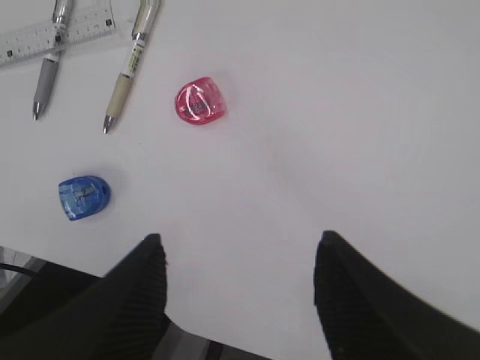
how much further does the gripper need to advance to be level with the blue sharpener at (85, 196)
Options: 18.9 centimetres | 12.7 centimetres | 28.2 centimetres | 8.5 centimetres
18.9 centimetres
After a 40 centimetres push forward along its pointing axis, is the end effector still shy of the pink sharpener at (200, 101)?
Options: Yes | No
No
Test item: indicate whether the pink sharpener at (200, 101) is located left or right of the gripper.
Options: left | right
left
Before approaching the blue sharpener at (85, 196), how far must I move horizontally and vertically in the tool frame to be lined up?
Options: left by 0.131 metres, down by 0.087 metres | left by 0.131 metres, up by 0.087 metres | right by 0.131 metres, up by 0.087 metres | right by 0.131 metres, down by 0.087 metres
left by 0.131 metres, down by 0.087 metres
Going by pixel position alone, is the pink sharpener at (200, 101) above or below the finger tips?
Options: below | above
above
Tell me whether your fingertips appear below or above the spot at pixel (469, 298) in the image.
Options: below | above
above
